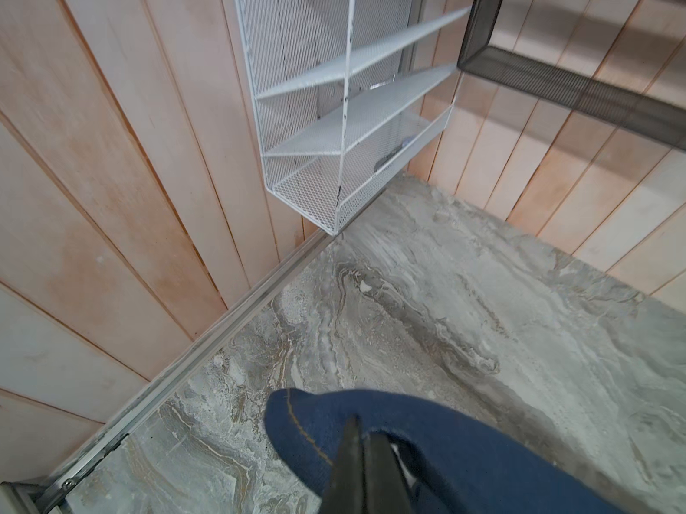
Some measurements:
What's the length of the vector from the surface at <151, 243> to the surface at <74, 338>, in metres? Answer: 0.115
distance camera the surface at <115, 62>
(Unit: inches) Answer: 9.6
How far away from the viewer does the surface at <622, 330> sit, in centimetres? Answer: 43.6
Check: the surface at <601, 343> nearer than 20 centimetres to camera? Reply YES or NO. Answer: NO
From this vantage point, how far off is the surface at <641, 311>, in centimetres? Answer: 45.8
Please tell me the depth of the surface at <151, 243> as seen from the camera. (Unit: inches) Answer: 13.3
